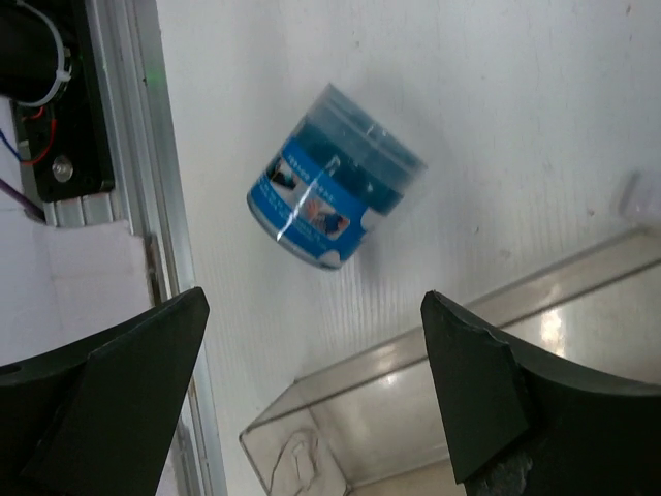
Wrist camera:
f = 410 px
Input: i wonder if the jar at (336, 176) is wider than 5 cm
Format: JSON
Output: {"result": true}
